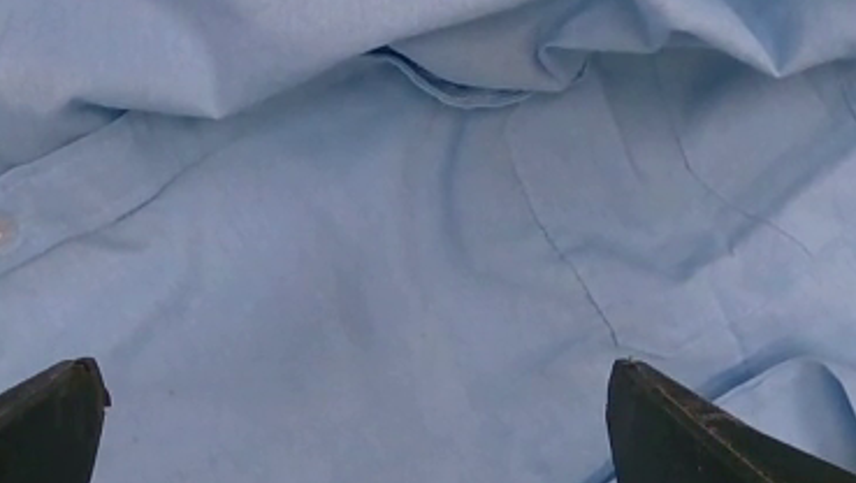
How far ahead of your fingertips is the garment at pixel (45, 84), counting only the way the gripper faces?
To be level with the garment at pixel (45, 84), the gripper must still advance 120 millimeters.
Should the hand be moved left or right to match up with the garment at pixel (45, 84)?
Relative to my fingers, the garment at pixel (45, 84) is on my left.
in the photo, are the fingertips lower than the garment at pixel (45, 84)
Yes.
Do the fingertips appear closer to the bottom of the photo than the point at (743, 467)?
No.
